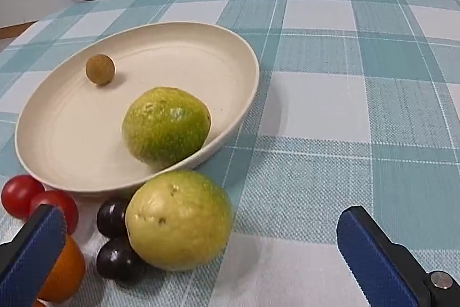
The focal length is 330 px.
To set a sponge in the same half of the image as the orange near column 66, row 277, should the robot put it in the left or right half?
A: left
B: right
A: left
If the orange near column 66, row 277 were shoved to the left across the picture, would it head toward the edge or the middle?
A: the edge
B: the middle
A: the edge
